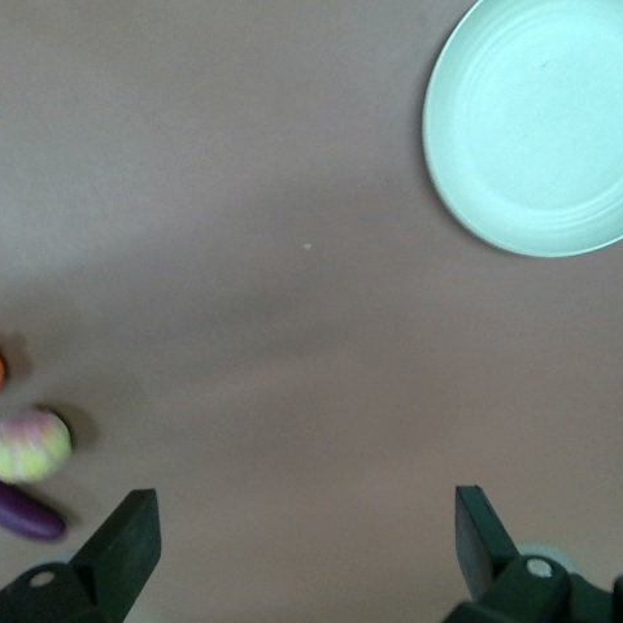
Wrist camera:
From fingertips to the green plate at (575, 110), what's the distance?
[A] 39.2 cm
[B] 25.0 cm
[A] 39.2 cm
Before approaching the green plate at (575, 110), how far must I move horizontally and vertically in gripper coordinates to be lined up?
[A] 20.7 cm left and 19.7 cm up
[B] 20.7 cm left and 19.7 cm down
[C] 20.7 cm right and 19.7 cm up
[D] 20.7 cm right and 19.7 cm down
[C] 20.7 cm right and 19.7 cm up
